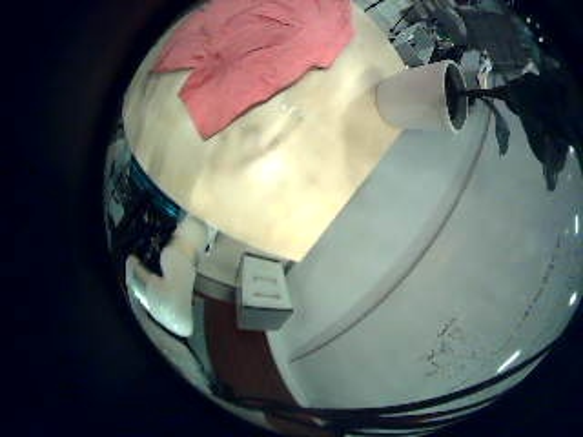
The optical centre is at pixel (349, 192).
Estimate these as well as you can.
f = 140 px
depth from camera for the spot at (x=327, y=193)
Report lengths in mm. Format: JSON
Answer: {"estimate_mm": 390}
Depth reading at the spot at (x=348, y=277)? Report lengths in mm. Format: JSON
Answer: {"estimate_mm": 778}
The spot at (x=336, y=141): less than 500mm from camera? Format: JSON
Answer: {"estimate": true}
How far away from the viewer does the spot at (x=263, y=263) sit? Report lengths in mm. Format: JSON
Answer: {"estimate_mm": 1024}
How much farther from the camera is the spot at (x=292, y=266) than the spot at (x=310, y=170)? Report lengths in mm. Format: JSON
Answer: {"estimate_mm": 834}
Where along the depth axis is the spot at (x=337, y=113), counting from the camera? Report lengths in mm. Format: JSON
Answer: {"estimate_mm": 320}
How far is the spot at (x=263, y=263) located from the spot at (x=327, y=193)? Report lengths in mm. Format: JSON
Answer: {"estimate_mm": 1154}
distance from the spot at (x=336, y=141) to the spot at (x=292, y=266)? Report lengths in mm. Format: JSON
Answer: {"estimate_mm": 1308}
